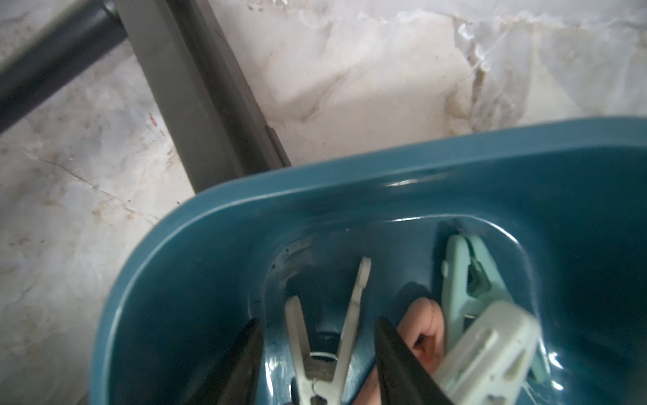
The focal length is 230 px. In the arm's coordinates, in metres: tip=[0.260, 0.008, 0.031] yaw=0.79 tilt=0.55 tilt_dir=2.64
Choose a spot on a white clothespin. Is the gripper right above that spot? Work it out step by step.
White clothespin: at (346, 340)
Spot straight below the gripper: (325, 315)
Error right in the image ≈ 0.011 m
Error up in the image ≈ -0.006 m
Image right, in the arm's axes = (cos(yaw), sin(yaw)) = (cos(0.79), sin(0.79)) = (0.704, 0.710)
Image up, in the arm's axes = (-sin(yaw), cos(yaw)) = (-0.710, 0.704)
Move = error right * image right + error up * image up = 0.011 * (0.704, 0.710) + (-0.006) * (-0.710, 0.704) = (0.012, 0.004) m
Target = tip + move = (0.260, 0.008) + (0.012, 0.004) = (0.272, 0.012) m
Length of the move = sqrt(0.012^2 + 0.004^2) = 0.013 m
Lined up (within 0.02 m)? 0.013 < 0.02, so yes
